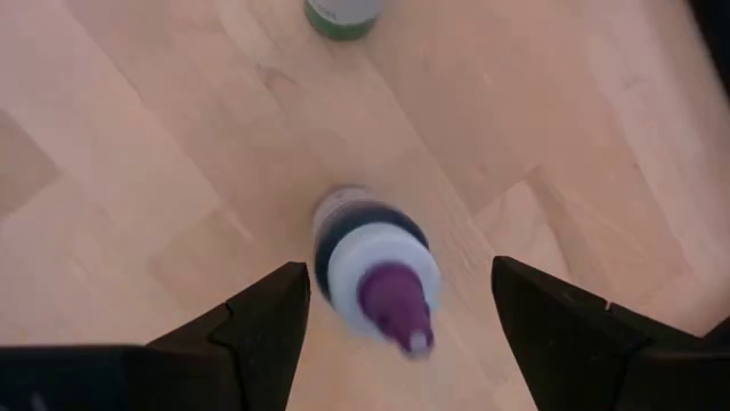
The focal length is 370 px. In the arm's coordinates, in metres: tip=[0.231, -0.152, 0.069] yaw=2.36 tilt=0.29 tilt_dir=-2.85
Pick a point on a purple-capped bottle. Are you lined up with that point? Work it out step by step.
Purple-capped bottle: at (376, 268)
Where the gripper would land: (403, 271)
Error right in the picture ≈ -0.010 m
Error up in the picture ≈ 0.004 m
Picture right, in the arm's axes = (cos(yaw), sin(yaw)) = (cos(2.36), sin(2.36)) = (-0.710, 0.704)
Picture up, in the arm's axes = (-sin(yaw), cos(yaw)) = (-0.704, -0.710)
Move = error right * picture right + error up * picture up = -0.010 * (-0.710, 0.704) + 0.004 * (-0.704, -0.710) = (0.004, -0.010) m
New position = tip + move = (0.231, -0.152) + (0.004, -0.010) = (0.235, -0.162) m
Distance to move = sqrt(0.004^2 + (-0.010)^2) = 0.011 m
Lined up (within 0.02 m)? 0.011 < 0.02, so yes
